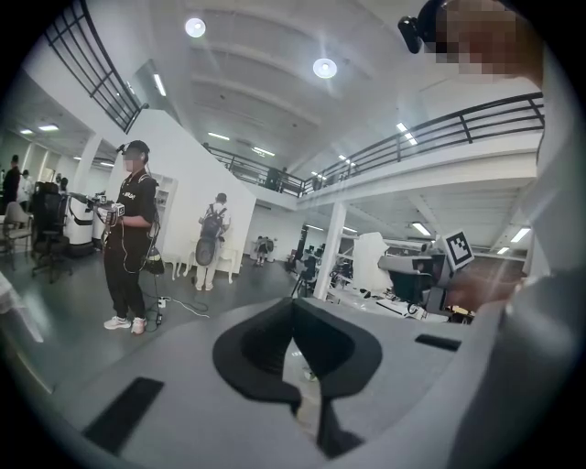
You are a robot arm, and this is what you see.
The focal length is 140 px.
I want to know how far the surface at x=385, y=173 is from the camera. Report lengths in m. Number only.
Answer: 2.071
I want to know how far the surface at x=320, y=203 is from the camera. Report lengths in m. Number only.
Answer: 3.992
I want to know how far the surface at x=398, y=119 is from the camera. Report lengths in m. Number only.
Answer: 3.283
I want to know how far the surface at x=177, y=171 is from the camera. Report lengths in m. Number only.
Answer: 2.457
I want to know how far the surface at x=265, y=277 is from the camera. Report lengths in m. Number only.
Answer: 3.870
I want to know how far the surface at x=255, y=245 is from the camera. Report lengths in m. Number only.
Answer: 5.357
